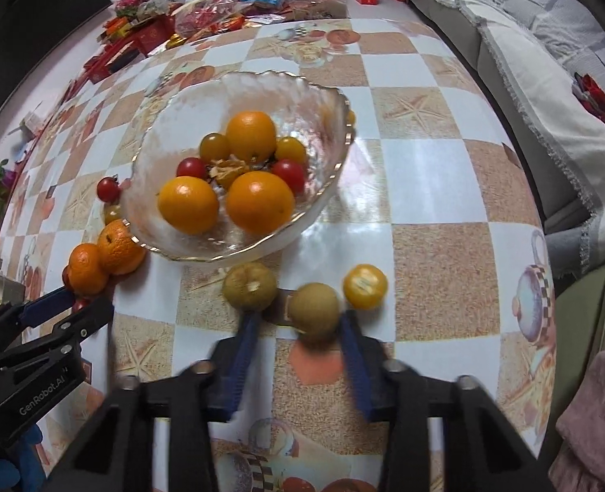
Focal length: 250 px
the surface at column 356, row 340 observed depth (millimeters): 94
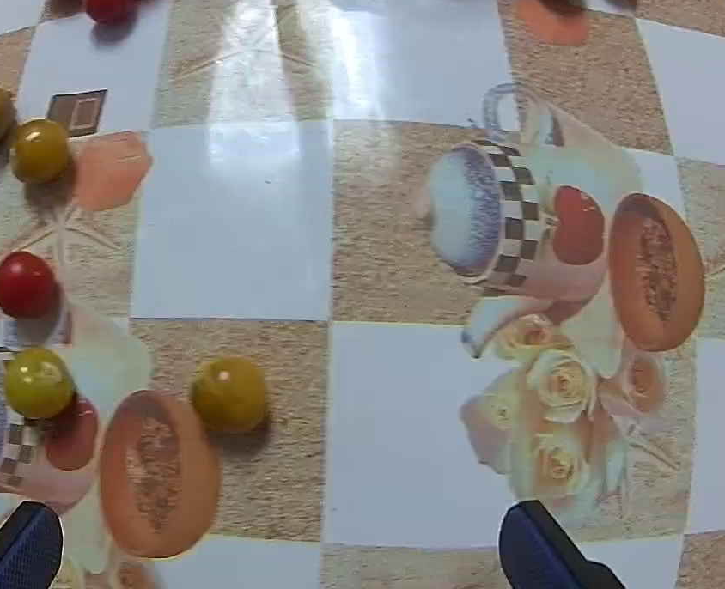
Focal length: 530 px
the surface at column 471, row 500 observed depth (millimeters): 145
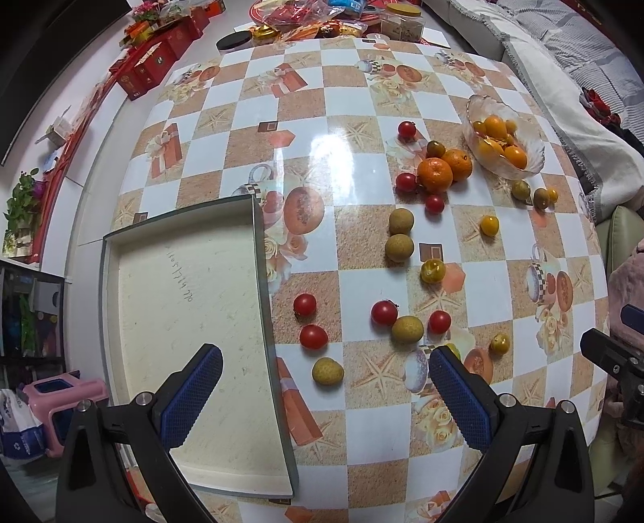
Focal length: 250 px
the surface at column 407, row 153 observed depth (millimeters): 250
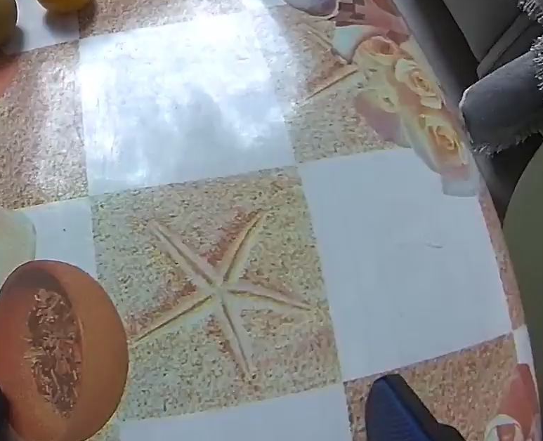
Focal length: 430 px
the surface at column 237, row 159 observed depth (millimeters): 125
